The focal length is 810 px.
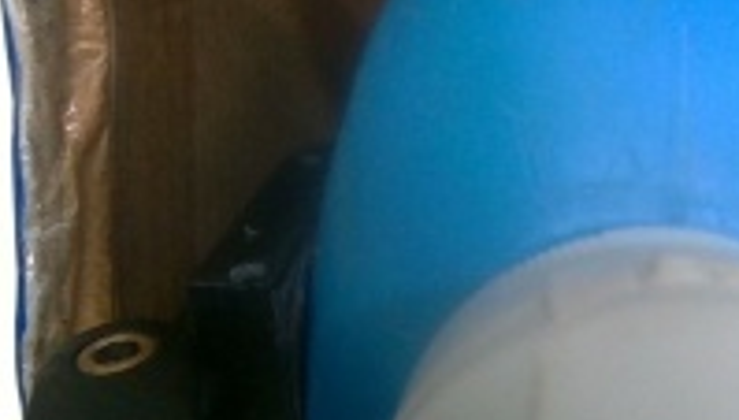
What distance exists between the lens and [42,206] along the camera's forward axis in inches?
2.59

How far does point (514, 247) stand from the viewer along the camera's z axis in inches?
2.79

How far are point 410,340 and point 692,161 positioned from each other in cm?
3.0

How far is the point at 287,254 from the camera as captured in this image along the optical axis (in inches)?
3.28

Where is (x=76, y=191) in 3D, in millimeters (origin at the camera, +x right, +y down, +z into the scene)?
(-22, -2, 65)

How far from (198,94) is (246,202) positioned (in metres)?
0.017

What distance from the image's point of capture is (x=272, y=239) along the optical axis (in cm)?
8.5

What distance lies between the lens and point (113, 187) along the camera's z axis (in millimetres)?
69

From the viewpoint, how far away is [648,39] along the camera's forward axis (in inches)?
2.73

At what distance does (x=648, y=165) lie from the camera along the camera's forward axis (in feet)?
0.226

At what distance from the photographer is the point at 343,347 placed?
80 mm

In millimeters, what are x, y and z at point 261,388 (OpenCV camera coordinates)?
(-10, 17, 80)

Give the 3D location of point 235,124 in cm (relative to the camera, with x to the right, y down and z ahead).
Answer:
(-1.4, -1.0, 9.2)

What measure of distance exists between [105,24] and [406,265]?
0.034 meters

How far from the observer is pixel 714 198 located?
6.8 cm

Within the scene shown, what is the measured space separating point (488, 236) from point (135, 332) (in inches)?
1.26
